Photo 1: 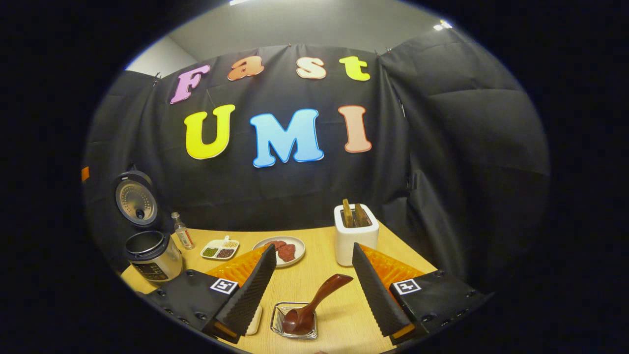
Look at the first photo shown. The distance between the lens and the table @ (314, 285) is 35 cm.
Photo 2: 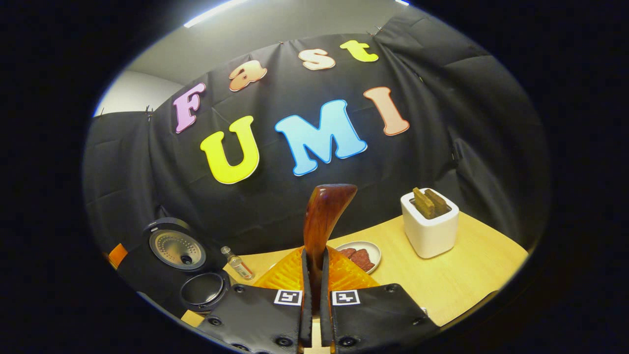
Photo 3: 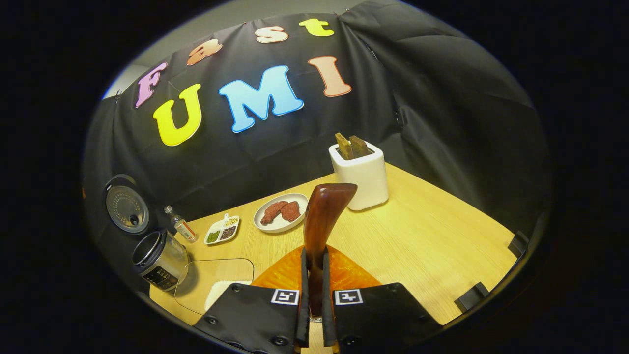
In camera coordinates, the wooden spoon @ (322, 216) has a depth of 10 cm.
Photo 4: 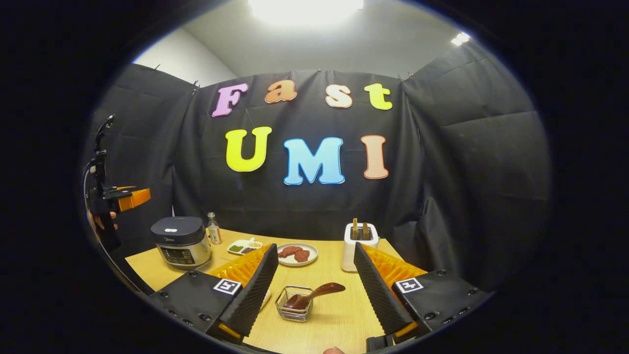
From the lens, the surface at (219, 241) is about 66 cm away.
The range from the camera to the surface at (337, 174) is 93 cm.
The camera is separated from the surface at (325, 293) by 21 cm.
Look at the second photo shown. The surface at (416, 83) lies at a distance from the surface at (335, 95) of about 51 cm.
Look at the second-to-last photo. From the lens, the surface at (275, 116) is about 67 cm away.
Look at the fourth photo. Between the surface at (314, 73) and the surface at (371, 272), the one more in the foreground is the surface at (371, 272).
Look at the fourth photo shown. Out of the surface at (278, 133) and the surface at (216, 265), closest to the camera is the surface at (216, 265).
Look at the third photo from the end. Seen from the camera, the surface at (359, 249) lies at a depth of 52 cm.
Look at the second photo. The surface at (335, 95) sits 67 cm from the camera.
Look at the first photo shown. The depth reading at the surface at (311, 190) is 82 cm.
